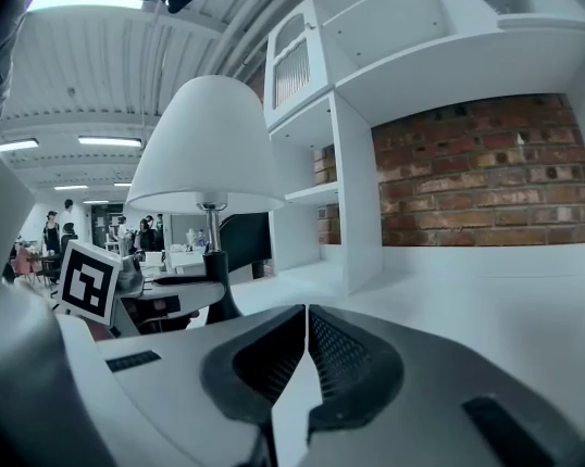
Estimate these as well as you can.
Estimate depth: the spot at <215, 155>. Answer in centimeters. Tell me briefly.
The camera is 13.4 centimeters from the spot at <215, 155>.
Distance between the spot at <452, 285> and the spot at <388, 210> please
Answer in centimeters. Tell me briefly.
About 32.3 centimeters, straight-line.
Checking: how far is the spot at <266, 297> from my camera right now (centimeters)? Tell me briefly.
Estimated at 38.6 centimeters.
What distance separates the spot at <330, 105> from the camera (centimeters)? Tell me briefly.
36.3 centimeters.
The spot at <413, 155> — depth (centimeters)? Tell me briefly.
Approximately 43.1 centimeters.
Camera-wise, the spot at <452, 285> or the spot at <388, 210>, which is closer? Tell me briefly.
Closer: the spot at <452, 285>
